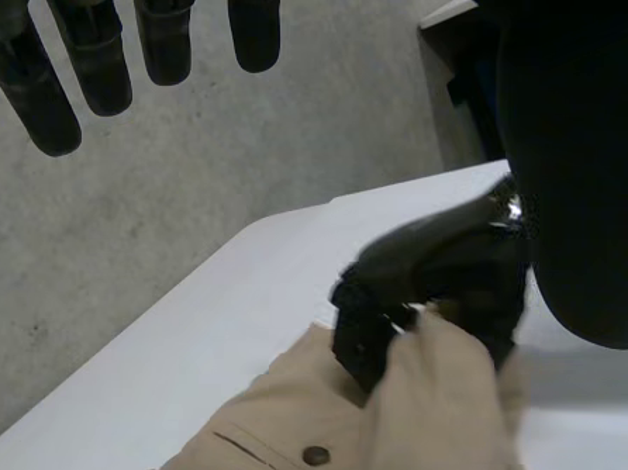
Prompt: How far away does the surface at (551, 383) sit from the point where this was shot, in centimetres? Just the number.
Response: 34.4

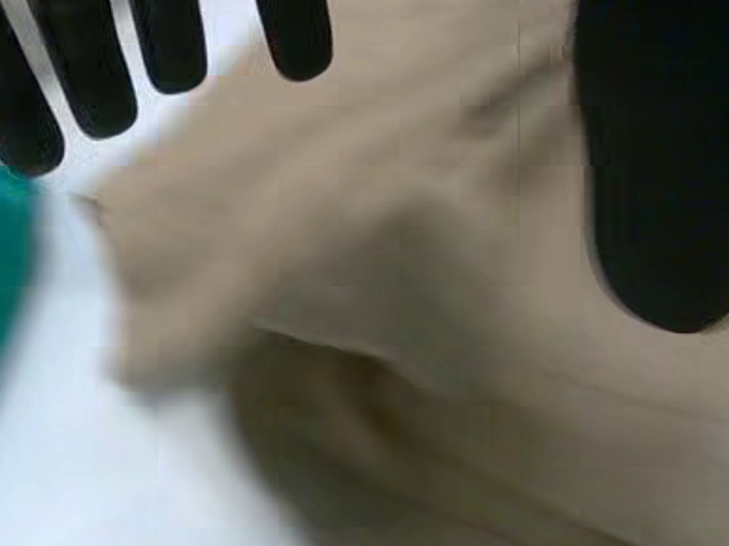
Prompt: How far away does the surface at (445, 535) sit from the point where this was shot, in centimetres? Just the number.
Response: 20.8

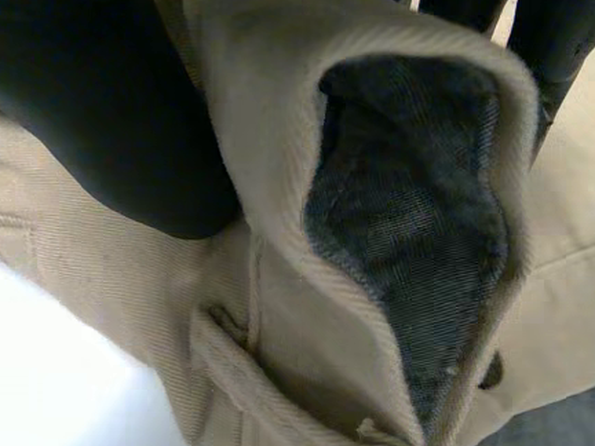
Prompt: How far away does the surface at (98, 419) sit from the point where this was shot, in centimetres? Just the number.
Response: 12.8

